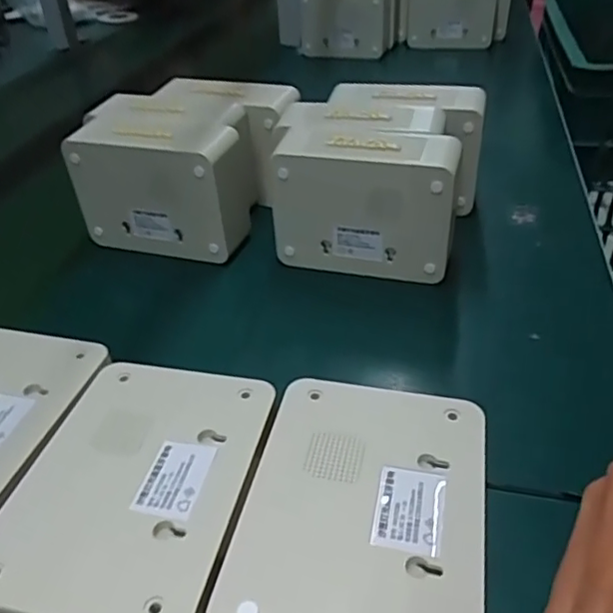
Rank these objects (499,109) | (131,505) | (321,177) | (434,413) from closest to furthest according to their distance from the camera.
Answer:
(131,505), (434,413), (321,177), (499,109)

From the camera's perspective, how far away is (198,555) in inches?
9.86

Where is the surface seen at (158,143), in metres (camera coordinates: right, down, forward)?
(-0.115, -0.127, 0.468)

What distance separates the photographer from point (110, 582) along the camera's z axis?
24.1 centimetres

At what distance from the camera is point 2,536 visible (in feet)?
0.848

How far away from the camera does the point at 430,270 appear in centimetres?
46.9

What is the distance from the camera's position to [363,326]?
0.468 metres

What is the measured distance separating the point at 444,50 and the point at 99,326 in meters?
0.772

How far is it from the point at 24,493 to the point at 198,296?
0.782 feet

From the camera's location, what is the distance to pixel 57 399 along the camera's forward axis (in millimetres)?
324

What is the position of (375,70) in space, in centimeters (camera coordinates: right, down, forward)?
(11.1, -37.8, 96.3)

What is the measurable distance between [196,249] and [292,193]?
0.103 meters

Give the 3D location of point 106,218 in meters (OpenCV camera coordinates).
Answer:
(-0.174, -0.077, 0.524)

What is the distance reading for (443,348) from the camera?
449 millimetres

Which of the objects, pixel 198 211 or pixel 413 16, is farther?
pixel 413 16

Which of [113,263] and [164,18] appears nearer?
[113,263]

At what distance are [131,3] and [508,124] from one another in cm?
94.9

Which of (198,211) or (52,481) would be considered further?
(198,211)

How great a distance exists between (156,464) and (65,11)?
1.072 meters

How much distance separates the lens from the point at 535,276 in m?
0.476

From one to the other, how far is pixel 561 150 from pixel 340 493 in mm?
515

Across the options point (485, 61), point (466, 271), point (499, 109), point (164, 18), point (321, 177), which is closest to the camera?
point (321, 177)

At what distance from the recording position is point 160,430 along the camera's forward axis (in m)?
0.302
